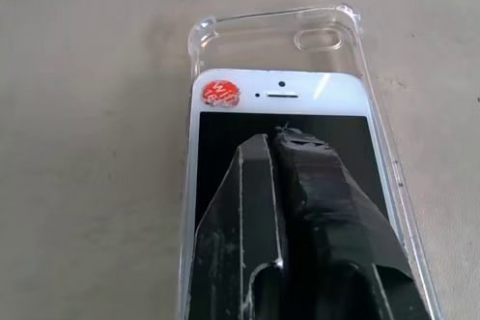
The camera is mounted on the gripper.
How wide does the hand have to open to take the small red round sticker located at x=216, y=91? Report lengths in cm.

I'd estimate 1.2cm.

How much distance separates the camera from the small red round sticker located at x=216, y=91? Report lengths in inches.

Close to 4.8in.

